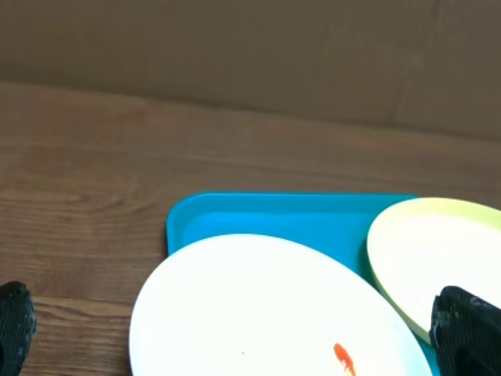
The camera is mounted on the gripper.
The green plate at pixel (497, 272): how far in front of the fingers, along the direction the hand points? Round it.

Approx. 20 cm

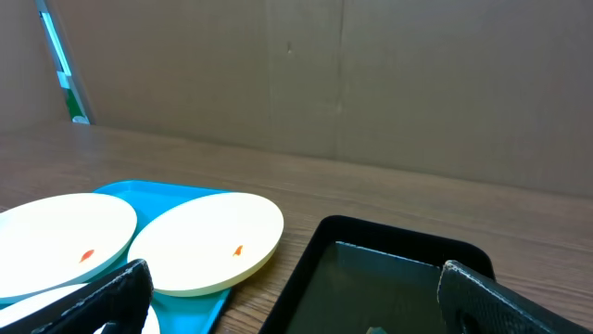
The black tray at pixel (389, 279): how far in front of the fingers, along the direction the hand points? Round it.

Approx. 18 cm

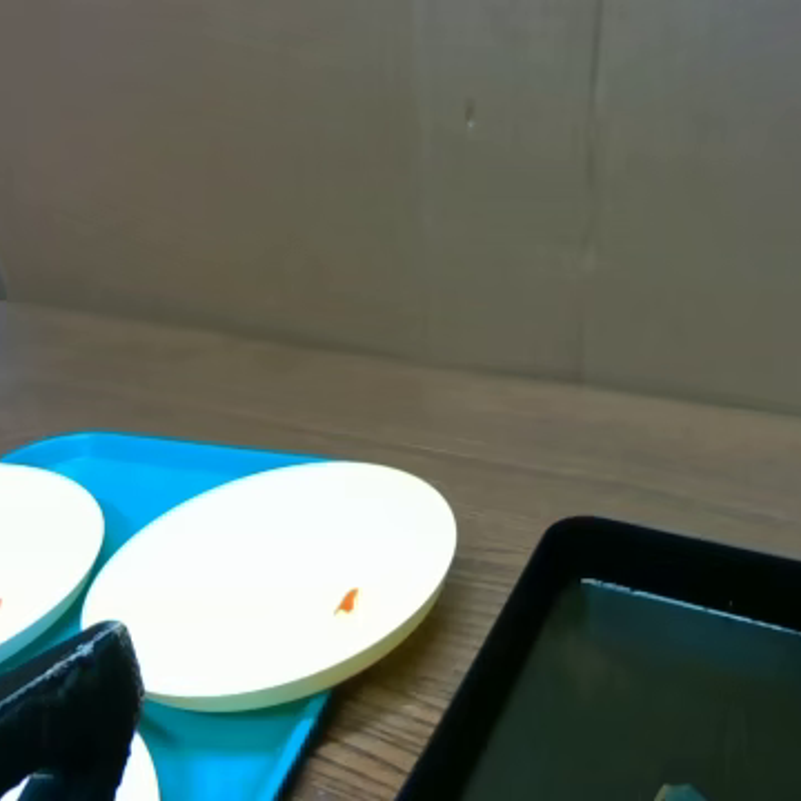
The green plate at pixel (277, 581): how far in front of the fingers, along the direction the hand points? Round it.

Approx. 23 cm

